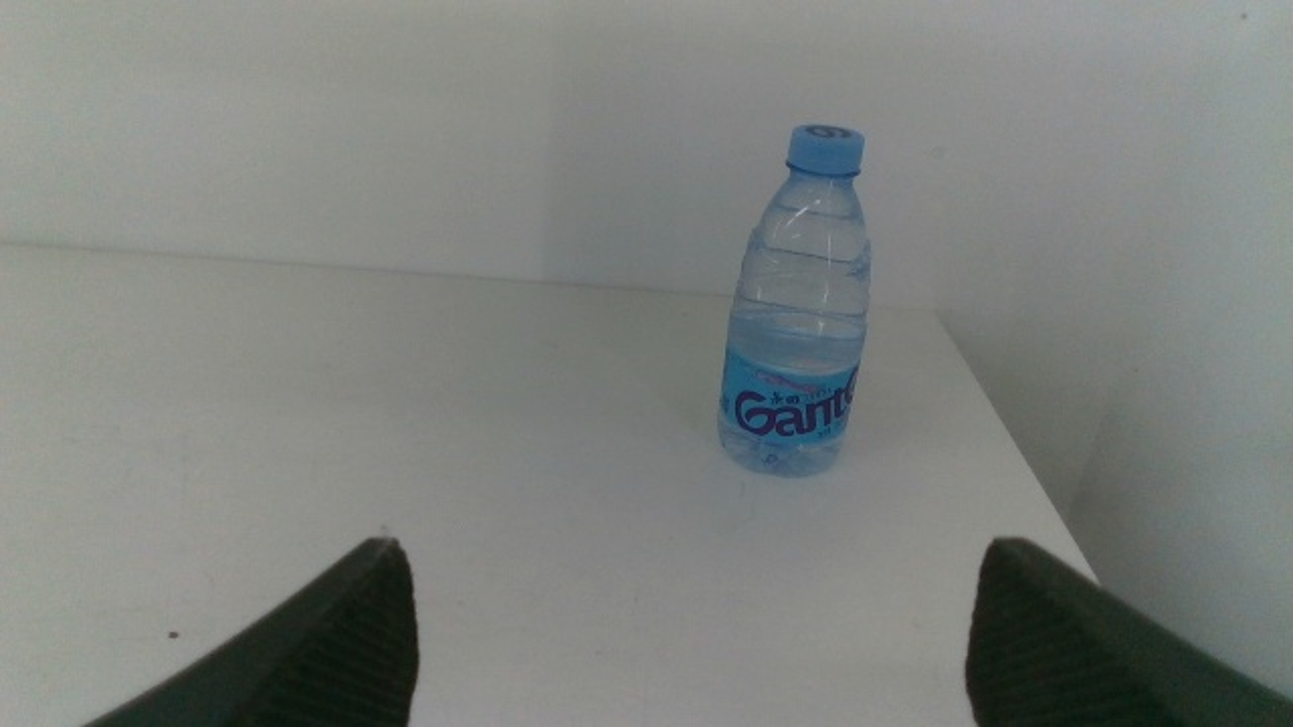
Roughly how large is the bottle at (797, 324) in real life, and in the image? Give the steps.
True size ≈ 16.1 cm
Edges: (771, 471), (833, 128)
Size in pixels = √((833 − 771)² + (471 − 128)²) = 349 px
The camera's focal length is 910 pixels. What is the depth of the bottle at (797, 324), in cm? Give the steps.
Distance = focal length × true size ÷ size in pixels = 910 × 16.1 ÷ 349 = 42.0 cm
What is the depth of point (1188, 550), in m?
0.542
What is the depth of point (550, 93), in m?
0.570
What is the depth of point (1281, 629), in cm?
45.4
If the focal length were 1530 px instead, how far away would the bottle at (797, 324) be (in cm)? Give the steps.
Distance = focal length × true size ÷ size in pixels = 1530 × 16.1 ÷ 349 = 70.6 cm
